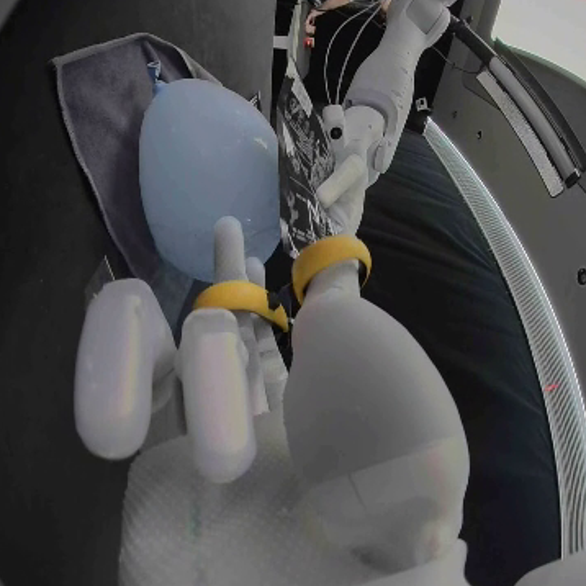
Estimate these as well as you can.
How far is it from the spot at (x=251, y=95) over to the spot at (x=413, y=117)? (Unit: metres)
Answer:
around 2.699 m
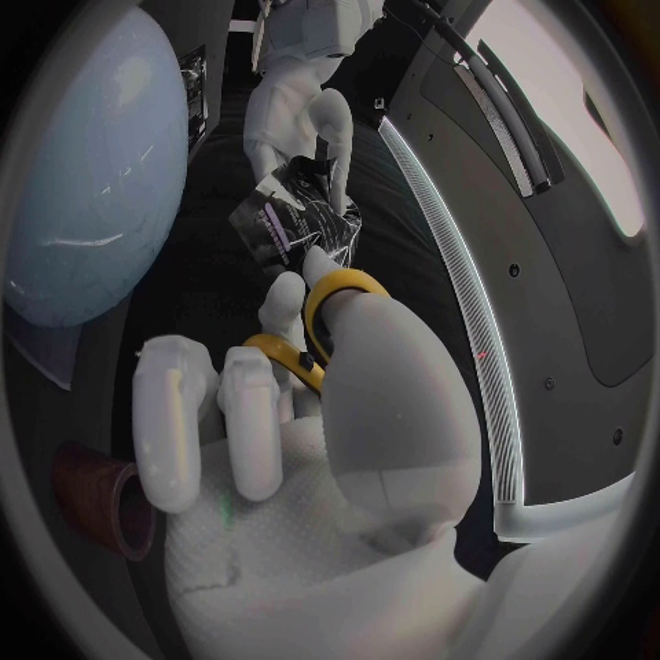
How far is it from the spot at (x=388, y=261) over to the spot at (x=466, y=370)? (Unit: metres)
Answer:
around 0.762 m
